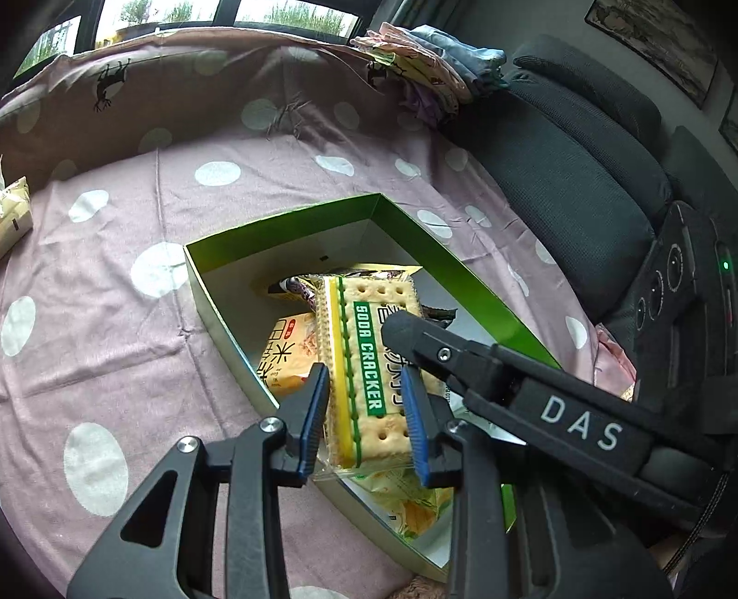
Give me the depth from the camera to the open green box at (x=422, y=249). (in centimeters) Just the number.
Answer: 27.2
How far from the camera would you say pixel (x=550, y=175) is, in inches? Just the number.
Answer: 21.7
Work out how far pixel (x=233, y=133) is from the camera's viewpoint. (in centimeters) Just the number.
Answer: 38.9
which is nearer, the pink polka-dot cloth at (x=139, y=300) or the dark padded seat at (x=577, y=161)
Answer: pink polka-dot cloth
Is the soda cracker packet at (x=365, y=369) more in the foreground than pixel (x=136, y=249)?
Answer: yes
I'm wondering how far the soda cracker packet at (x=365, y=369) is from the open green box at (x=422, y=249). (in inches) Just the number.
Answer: 7.2
